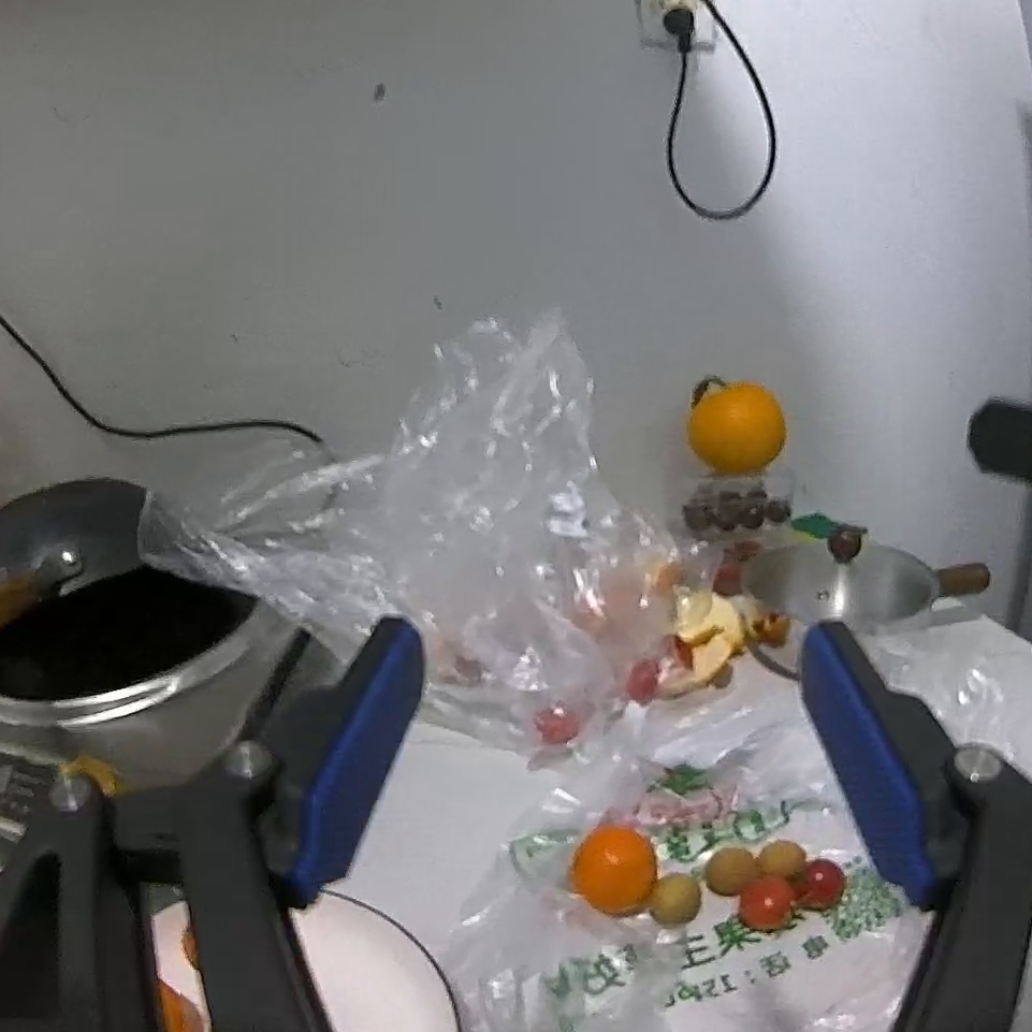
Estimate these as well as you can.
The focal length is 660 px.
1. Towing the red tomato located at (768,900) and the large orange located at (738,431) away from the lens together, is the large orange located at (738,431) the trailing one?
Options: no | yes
no
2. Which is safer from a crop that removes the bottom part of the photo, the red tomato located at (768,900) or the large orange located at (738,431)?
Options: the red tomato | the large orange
the large orange
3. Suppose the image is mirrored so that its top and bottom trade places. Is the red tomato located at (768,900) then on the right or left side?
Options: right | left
right
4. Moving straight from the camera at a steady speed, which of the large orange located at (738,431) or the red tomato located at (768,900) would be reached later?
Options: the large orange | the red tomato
the large orange
